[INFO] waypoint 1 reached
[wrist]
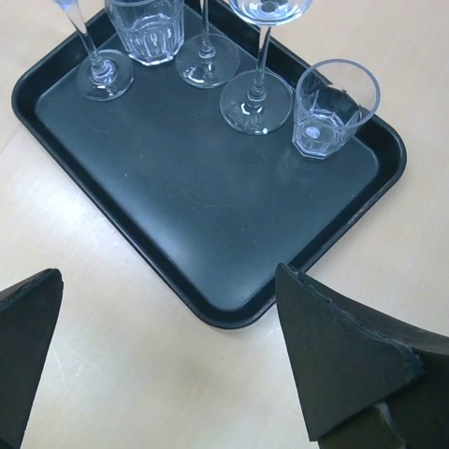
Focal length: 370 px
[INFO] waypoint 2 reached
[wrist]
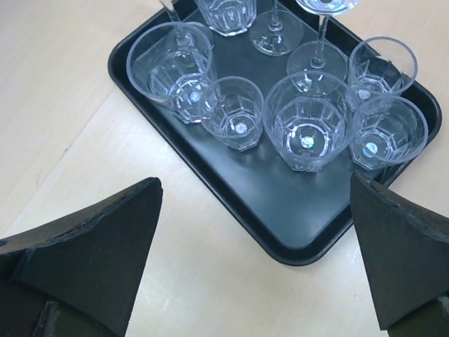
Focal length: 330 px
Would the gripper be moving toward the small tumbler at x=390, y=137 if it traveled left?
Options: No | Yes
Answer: No
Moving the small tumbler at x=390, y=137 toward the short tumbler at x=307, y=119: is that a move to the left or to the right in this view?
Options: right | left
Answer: left
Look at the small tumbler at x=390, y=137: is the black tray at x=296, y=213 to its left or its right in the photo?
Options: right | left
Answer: left
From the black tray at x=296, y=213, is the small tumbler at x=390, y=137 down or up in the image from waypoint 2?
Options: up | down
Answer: up
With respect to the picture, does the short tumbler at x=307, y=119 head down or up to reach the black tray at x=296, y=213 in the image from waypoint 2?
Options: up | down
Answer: down
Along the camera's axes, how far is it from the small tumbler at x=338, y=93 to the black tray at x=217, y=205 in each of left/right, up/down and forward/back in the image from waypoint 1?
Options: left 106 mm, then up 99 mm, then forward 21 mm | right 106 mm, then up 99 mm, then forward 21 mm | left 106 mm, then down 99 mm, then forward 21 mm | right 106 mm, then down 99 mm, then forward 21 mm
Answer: left 106 mm, then down 99 mm, then forward 21 mm
